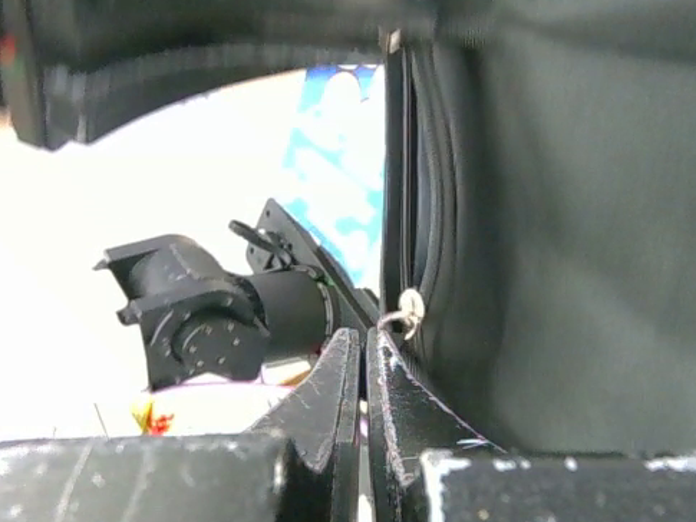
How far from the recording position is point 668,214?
19.6 centimetres

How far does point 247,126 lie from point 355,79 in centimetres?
16.9

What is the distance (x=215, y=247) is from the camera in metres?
0.55

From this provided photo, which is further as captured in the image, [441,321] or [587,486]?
[441,321]

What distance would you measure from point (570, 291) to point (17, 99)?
0.643 ft

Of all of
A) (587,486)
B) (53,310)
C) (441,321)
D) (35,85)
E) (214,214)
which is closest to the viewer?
(587,486)

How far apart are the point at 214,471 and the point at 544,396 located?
0.708ft

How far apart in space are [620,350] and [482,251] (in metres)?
0.07

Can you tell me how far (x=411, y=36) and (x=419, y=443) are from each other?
15.7cm

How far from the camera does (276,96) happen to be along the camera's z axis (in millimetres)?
459

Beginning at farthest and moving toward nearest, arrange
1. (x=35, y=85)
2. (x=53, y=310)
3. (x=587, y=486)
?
(x=53, y=310) → (x=35, y=85) → (x=587, y=486)

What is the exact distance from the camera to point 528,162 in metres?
0.22

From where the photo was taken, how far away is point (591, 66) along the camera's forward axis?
20.1cm

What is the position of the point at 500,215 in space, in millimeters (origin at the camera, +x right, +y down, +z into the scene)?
(60, -18, 222)

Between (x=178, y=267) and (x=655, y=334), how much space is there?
9.74 inches

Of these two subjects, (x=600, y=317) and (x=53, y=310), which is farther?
(x=53, y=310)

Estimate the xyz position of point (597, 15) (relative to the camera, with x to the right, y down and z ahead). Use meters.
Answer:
(0.086, -0.085, 0.191)

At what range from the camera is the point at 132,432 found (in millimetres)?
570

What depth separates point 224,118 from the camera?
20.60 inches

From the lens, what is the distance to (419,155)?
199mm

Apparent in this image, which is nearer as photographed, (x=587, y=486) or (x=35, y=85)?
(x=587, y=486)

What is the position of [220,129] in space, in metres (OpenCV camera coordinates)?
(-0.118, -0.122, 0.531)

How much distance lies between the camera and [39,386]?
29.7 cm
